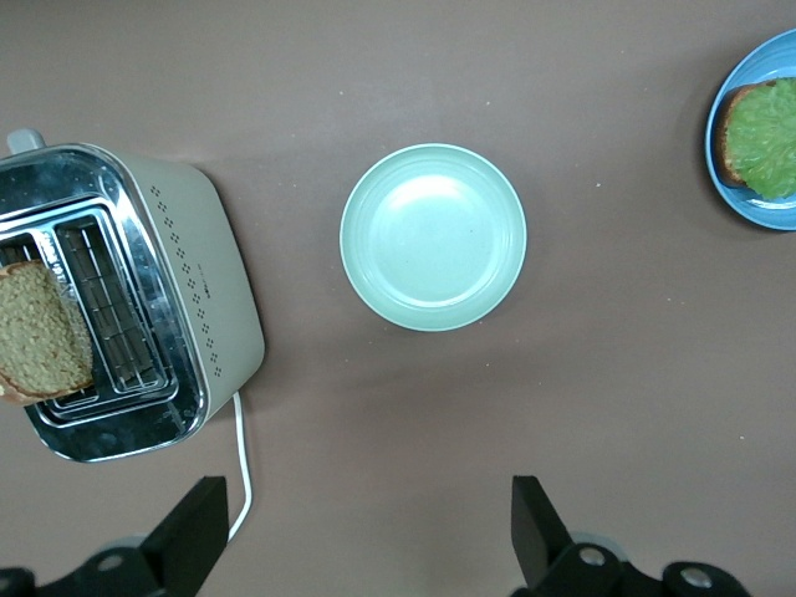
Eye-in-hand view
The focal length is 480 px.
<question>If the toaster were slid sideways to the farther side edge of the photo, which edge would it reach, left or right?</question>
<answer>right</answer>
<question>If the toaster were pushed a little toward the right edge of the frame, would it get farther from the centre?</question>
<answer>no</answer>
